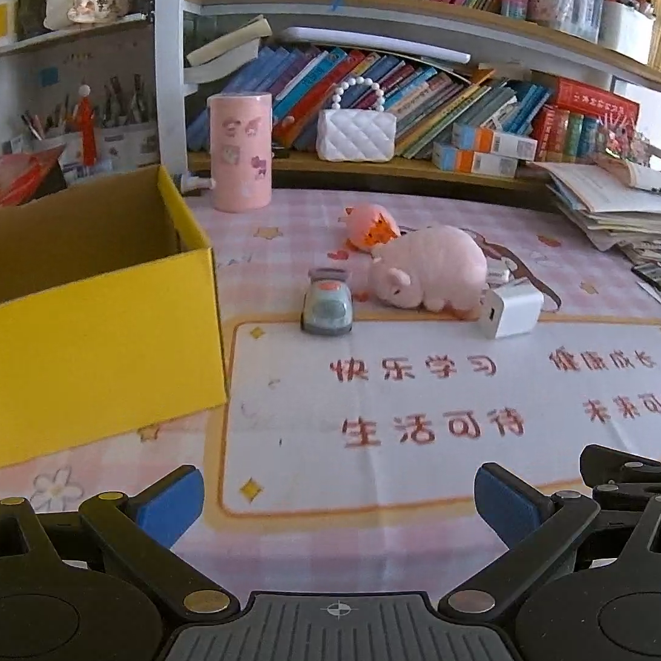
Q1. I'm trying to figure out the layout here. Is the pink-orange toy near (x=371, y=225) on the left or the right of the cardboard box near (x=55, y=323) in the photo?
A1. right

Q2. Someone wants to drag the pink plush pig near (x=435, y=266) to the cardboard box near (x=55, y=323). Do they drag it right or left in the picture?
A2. left

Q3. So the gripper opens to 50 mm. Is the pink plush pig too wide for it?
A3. yes

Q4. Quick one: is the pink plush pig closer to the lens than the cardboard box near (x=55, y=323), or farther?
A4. farther

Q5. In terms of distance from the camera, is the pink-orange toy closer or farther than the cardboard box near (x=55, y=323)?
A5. farther

